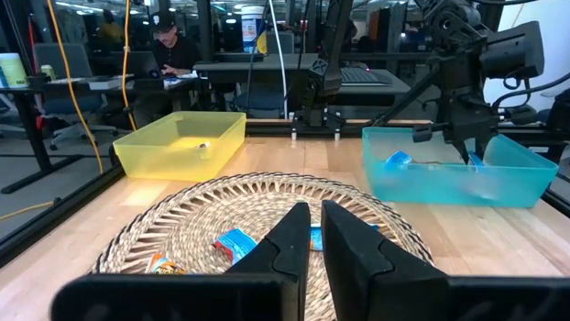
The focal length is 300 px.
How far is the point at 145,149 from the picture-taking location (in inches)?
20.71

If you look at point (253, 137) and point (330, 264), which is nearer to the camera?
point (330, 264)

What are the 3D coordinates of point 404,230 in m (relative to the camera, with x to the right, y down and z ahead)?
(0.156, 0.091, 0.384)

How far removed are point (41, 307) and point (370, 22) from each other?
136.16 inches

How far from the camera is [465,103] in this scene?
0.469 m

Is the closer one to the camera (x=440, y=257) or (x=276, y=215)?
(x=440, y=257)

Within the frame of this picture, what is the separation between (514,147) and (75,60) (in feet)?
9.755

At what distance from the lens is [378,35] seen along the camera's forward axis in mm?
3170

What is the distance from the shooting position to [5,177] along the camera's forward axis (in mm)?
2688

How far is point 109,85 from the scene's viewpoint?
1917mm

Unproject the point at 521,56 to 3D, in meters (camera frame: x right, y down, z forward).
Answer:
(0.332, -0.146, 0.410)

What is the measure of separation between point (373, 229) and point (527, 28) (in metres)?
0.497

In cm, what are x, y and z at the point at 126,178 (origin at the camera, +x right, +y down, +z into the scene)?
(-29.5, 3.3, 55.2)

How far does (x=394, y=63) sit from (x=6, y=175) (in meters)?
3.908

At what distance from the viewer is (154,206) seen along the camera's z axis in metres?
0.443

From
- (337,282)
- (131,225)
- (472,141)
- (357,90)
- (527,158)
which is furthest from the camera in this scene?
(357,90)

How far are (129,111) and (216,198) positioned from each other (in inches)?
69.73

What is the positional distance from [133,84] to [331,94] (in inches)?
65.92

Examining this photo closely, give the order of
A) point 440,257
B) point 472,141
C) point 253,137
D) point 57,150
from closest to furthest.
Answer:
point 440,257 → point 472,141 → point 253,137 → point 57,150

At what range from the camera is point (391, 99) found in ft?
3.471

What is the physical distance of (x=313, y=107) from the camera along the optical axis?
0.739 meters

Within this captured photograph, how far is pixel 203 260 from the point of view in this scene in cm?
33.5

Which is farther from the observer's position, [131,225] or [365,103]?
[365,103]
